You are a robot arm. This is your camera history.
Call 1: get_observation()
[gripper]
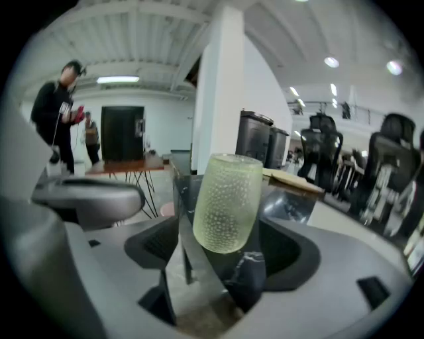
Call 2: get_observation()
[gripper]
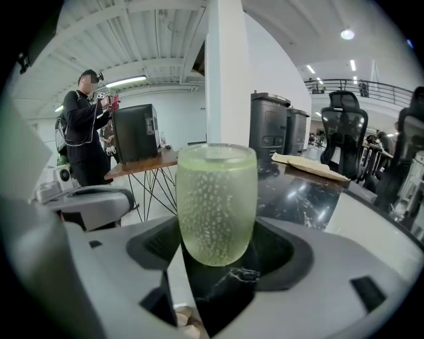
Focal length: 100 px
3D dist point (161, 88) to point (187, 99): 106.4 centimetres.
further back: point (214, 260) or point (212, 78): Point (212, 78).
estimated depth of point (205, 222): 6.1 centimetres.
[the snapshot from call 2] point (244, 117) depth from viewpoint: 66.6 centimetres.
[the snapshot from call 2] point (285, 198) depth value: 15.9 centimetres.
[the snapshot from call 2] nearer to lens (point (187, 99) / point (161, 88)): Point (161, 88).
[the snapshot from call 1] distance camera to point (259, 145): 116.5 centimetres.
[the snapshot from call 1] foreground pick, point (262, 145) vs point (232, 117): Point (232, 117).
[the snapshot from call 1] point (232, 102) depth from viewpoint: 67.8 centimetres.
